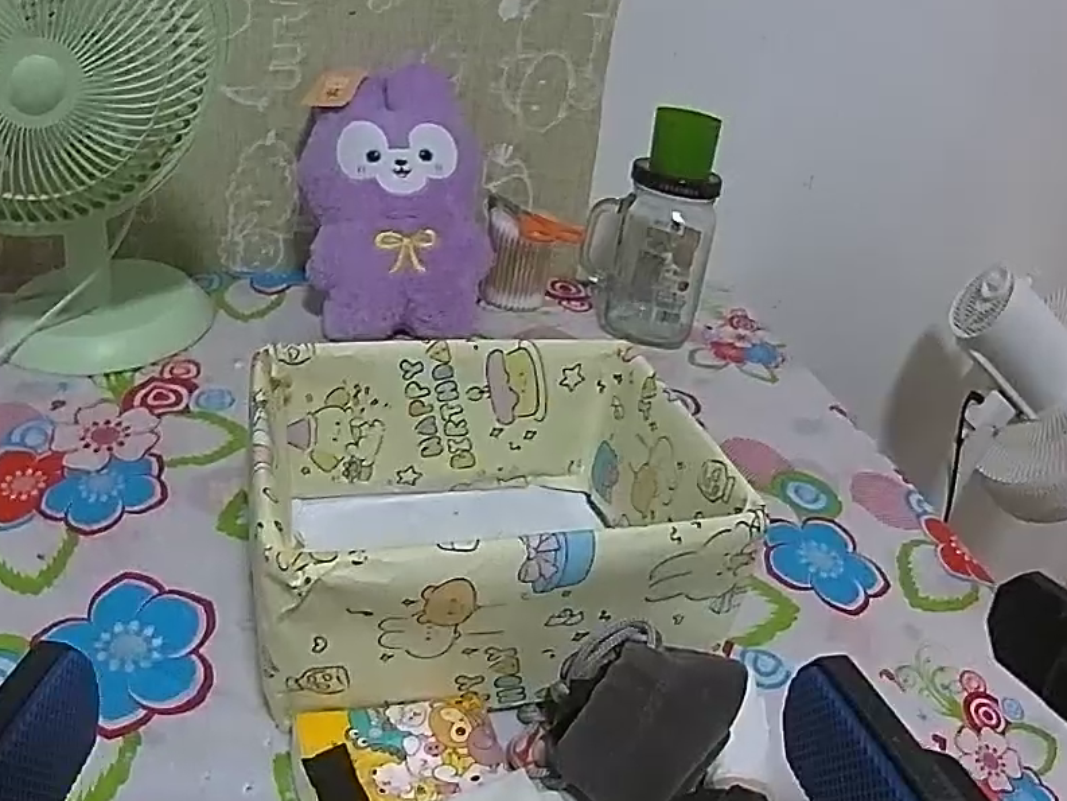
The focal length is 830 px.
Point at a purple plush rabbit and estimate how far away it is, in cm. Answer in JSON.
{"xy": [400, 252], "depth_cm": 59.2}
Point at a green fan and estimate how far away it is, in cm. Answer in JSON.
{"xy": [41, 57], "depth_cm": 38.9}
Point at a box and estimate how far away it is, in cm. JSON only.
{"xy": [393, 415], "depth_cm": 41.5}
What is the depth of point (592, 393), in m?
0.44
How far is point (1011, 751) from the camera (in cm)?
31.4
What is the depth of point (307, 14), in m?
0.61
